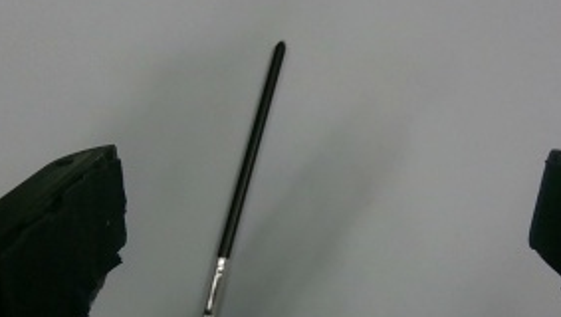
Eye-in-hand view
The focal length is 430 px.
- Does this frame include the short silver ferrule?
- Yes
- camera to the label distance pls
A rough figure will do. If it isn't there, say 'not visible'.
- not visible
- is the spot at pixel 441,115 further away than 10 cm from cam
- Yes
